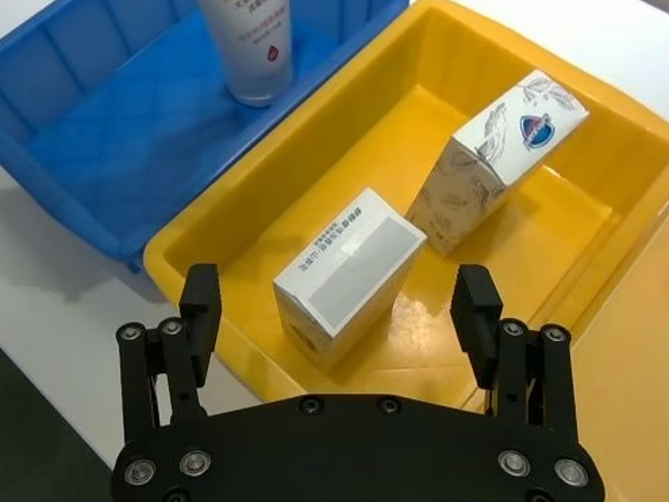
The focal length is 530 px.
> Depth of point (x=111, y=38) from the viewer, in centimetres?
38 centimeters
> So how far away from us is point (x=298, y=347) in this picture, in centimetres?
29 centimeters
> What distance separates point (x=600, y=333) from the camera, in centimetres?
31 centimeters
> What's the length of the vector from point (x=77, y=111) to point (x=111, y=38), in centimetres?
6 centimeters
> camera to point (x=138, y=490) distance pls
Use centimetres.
10 centimeters
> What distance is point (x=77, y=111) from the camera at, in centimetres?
39 centimeters
